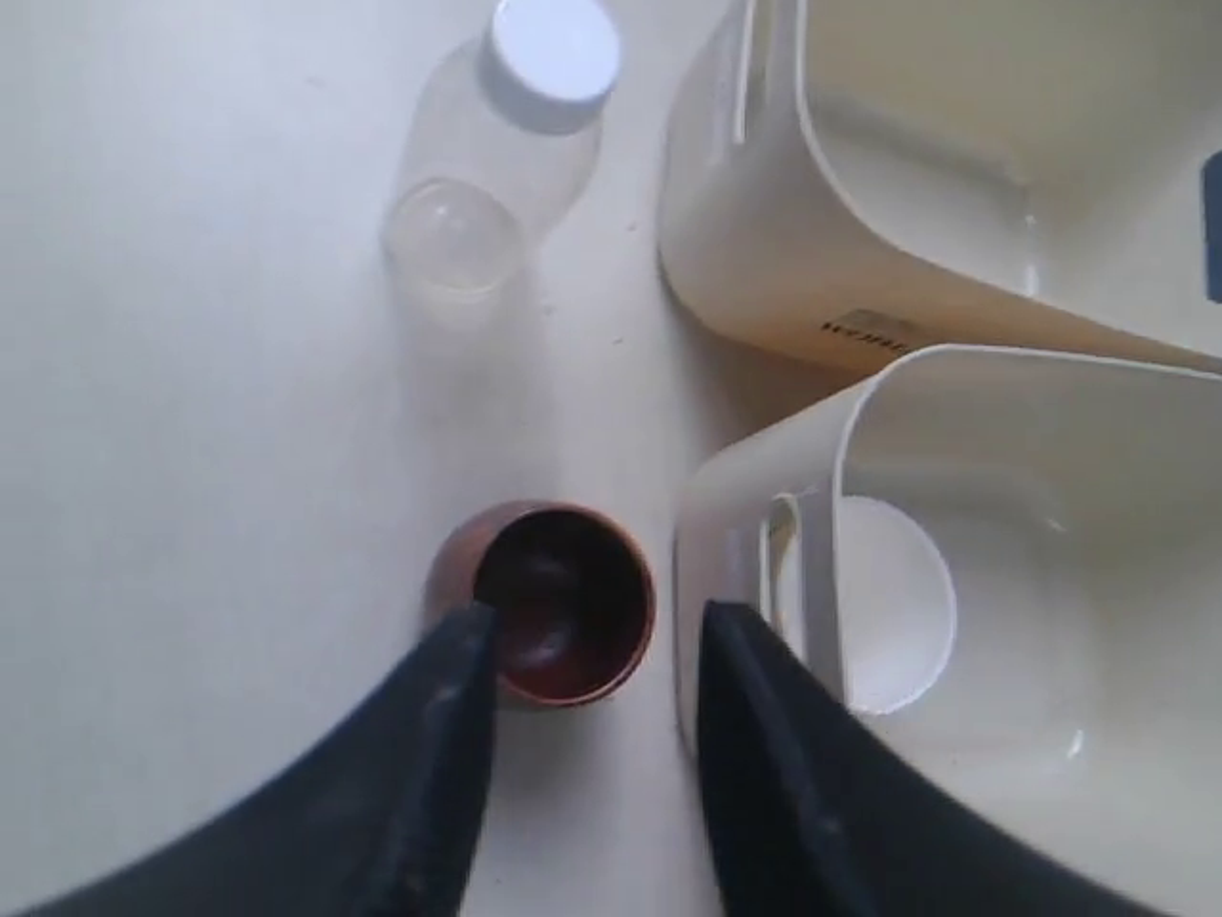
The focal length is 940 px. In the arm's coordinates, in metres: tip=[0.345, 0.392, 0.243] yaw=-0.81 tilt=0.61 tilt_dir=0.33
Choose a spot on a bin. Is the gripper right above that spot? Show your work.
Bin: pixel (978, 535)
Spot straight below the gripper: (404, 622)
Offset right in the image ≈ 0.271 m
Offset up in the image ≈ 0.043 m
Image right, in the arm's axes = (cos(yaw), sin(yaw)) = (cos(-0.81), sin(-0.81)) = (0.689, -0.724)
Image up, in the arm's axes = (-sin(yaw), cos(yaw)) = (0.724, 0.689)
Move = offset right × image right + offset up × image up = 0.271 × (0.689, -0.724) + 0.043 × (0.724, 0.689) = (0.218, -0.167) m
Goal = tip + move = (0.345, 0.392) + (0.218, -0.167) = (0.563, 0.225) m
Distance to move = √(0.218² + (-0.167)²) = 0.275 m
Lined up (within 0.02 m)? 0.275 ≥ 0.02, so no
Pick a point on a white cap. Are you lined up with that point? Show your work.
White cap: pixel (548, 62)
Spot straight below the gripper: (404, 622)
Offset right in the image ≈ 0.017 m
Offset up in the image ≈ 0.154 m
Image right, in the arm's axes = (cos(yaw), sin(yaw)) = (cos(-0.81), sin(-0.81)) = (0.689, -0.724)
Image up, in the arm's axes = (-sin(yaw), cos(yaw)) = (0.724, 0.689)
Move = offset right × image right + offset up × image up = 0.017 × (0.689, -0.724) + 0.154 × (0.724, 0.689) = (0.123, 0.094) m
Goal = tip + move = (0.345, 0.392) + (0.123, 0.094) = (0.468, 0.486) m
Distance to move = √(0.123² + 0.094²) = 0.155 m
Lined up (within 0.02 m)? 0.155 ≥ 0.02, so no
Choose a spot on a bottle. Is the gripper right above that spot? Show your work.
Bottle: pixel (506, 128)
Spot straight below the gripper: (404, 622)
Offset right in the image ≈ 0.009 m
Offset up in the image ≈ 0.143 m
Image right, in the arm's axes = (cos(yaw), sin(yaw)) = (cos(-0.81), sin(-0.81)) = (0.689, -0.724)
Image up, in the arm's axes = (-sin(yaw), cos(yaw)) = (0.724, 0.689)
Move = offset right × image right + offset up × image up = 0.009 × (0.689, -0.724) + 0.143 × (0.724, 0.689) = (0.110, 0.092) m
Goal = tip + move = (0.345, 0.392) + (0.110, 0.092) = (0.455, 0.484) m
Distance to move = √(0.110² + 0.092²) = 0.143 m
Lined up (within 0.02 m)? 0.143 ≥ 0.02, so no
